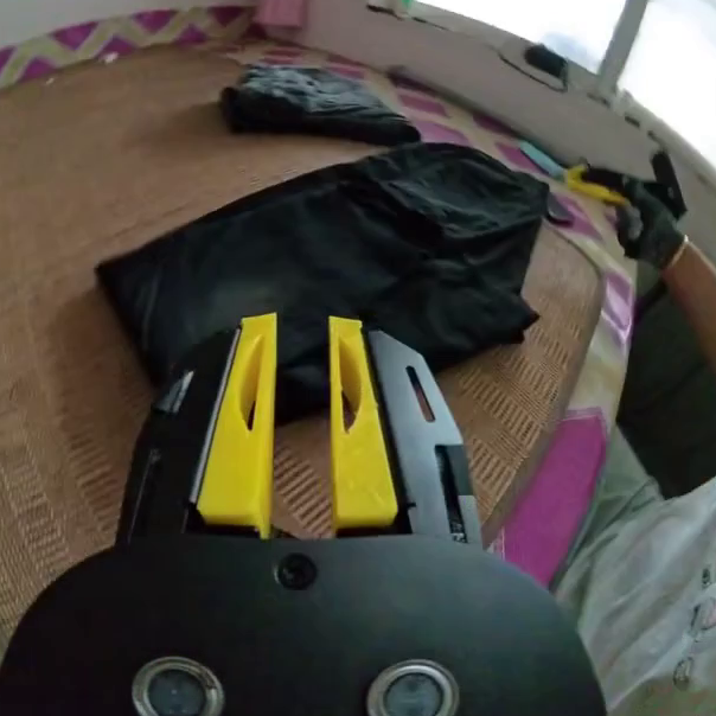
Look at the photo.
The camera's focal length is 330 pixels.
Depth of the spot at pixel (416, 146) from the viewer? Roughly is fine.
About 71 cm.
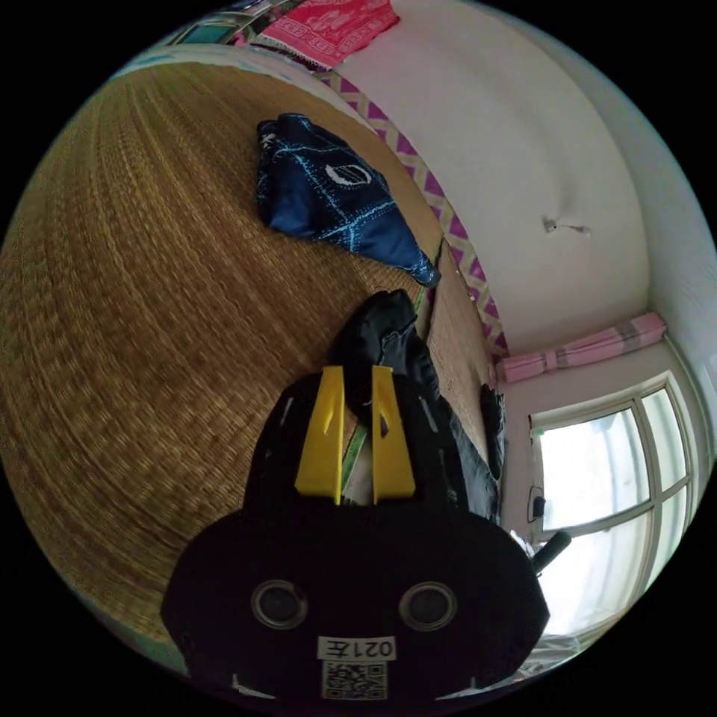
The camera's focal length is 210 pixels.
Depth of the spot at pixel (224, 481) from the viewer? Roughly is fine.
About 12 cm.
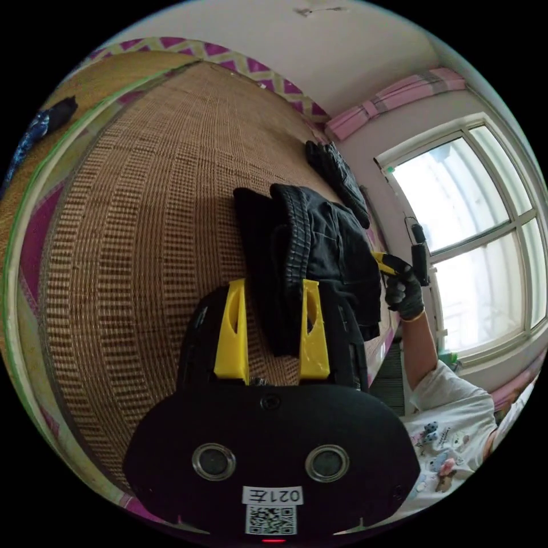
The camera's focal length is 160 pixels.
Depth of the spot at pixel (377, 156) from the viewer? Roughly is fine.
About 128 cm.
